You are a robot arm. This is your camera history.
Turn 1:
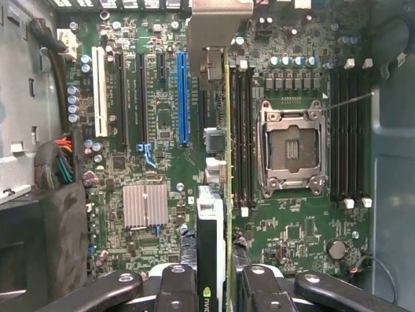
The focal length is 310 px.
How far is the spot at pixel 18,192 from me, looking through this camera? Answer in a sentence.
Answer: The range from the camera to the spot at pixel 18,192 is 8.2 in.
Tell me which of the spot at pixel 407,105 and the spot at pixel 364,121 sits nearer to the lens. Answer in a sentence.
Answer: Checking the spot at pixel 407,105 against the spot at pixel 364,121, the one with less depth is the spot at pixel 407,105.
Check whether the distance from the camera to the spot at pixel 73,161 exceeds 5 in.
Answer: Yes.
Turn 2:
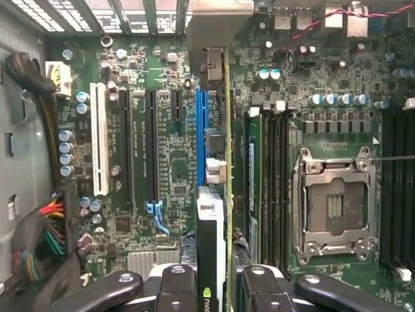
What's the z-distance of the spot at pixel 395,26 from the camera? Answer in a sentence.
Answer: From the viewpoint of this photo, the spot at pixel 395,26 is 10.2 in away.
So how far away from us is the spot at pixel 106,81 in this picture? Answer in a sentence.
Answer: The range from the camera to the spot at pixel 106,81 is 9.6 in.
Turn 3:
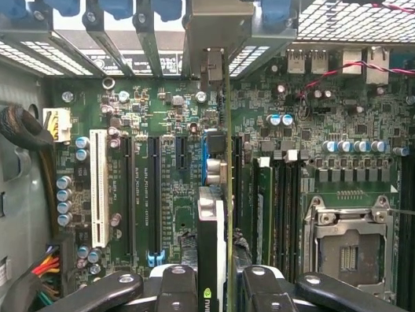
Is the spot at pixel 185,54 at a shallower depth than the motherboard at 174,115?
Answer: Yes.
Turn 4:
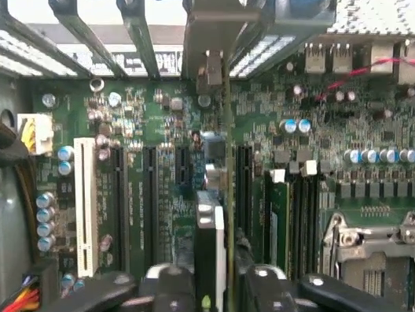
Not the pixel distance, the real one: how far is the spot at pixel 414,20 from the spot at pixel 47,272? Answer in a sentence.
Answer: The estimated distance from the spot at pixel 47,272 to the spot at pixel 414,20 is 9.7 in.
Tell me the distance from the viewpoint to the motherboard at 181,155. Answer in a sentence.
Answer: The estimated depth of the motherboard at 181,155 from the camera is 8.0 in.
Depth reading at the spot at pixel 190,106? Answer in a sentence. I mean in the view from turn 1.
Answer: In camera coordinates, the spot at pixel 190,106 has a depth of 12.5 in.
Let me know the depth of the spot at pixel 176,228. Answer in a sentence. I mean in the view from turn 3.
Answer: The camera is separated from the spot at pixel 176,228 by 9.5 in.
